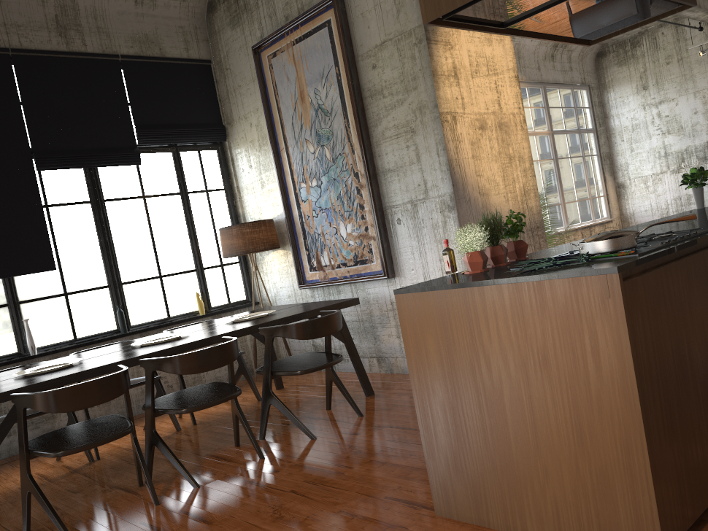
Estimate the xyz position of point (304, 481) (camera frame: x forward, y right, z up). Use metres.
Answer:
(4.41, -0.34, -1.49)

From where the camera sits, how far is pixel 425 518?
3.48 metres

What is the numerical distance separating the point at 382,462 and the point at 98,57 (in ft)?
20.3

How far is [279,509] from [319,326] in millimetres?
1774

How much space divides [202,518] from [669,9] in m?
4.16

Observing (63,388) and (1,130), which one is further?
(1,130)

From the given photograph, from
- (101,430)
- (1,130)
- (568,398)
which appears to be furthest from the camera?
(1,130)

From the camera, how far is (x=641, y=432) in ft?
8.44

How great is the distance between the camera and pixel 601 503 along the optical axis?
2.75m

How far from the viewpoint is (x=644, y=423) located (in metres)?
2.57

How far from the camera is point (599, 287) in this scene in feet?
8.56

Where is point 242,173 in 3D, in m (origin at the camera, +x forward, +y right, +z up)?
(8.97, -1.54, 1.27)

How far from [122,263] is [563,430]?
644cm

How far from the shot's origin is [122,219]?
8.05m

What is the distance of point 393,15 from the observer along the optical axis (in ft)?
21.6

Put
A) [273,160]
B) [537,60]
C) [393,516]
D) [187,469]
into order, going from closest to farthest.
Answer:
[393,516] → [187,469] → [273,160] → [537,60]

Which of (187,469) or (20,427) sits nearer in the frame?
(20,427)

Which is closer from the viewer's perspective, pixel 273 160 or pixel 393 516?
pixel 393 516

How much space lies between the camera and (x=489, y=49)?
23.0ft

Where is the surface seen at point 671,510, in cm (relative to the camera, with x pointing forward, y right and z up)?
(265, 131, -102)

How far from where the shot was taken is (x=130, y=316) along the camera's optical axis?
26.2 ft

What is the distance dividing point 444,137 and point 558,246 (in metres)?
2.25

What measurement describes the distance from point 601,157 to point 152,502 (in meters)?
14.7
